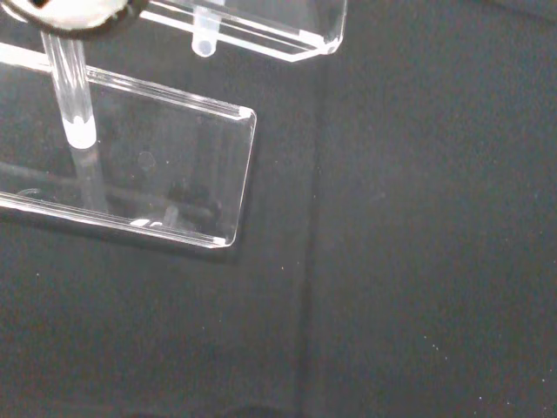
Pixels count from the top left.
> How far back from the lens is the spot at <352, 142>? Roughly is fine.
367 millimeters
> Estimate the camera's range to the spot at <445, 252>. Roughly is fine.
356 millimeters
> What's the depth to the spot at <422, 314>? Roughly is fine.
337 millimeters
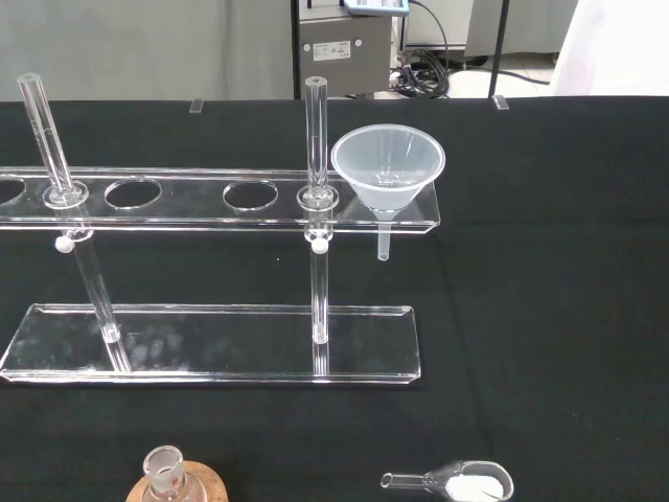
> How far back from the lens is the spot at <614, 300>? Roughly is fine.
702 millimeters
> Estimate the camera's range to the spot at <127, 49>. Roughly is fine.
1589 millimeters
> What's the depth to the spot at <99, 296>? Roughly is fine.
598 millimeters
